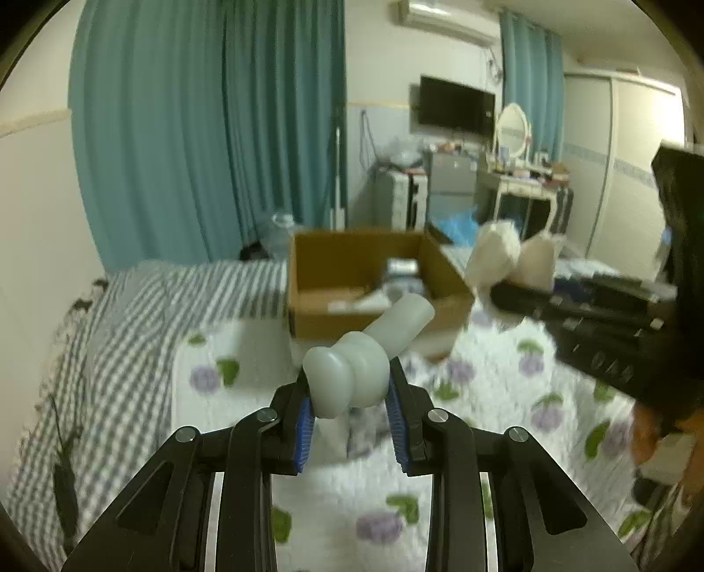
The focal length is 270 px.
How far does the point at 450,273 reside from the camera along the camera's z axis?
35.8 centimetres

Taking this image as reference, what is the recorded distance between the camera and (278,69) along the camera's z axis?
4.739 feet

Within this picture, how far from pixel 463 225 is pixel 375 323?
1.700m

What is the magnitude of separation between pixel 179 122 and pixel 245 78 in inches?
36.60

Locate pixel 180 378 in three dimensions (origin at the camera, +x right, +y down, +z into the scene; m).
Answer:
(-0.221, 0.107, 0.293)

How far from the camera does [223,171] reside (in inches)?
64.11

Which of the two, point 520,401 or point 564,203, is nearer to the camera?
point 520,401

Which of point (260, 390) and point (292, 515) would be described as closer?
point (292, 515)

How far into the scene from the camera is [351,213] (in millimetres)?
2164

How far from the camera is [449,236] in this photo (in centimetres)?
158.9

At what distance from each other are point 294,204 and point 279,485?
2.148 m

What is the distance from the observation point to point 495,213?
6.182ft

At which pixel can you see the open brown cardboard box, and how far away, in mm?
(308, 282), 447 mm

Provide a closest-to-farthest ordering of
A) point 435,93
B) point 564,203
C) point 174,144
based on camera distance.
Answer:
point 174,144, point 435,93, point 564,203

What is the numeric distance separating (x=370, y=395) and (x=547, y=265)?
0.432 ft

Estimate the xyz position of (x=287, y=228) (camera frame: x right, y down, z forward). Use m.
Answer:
(-0.355, -0.388, 1.496)

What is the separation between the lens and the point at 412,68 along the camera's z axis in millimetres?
1516

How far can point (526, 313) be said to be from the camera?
0.129 meters
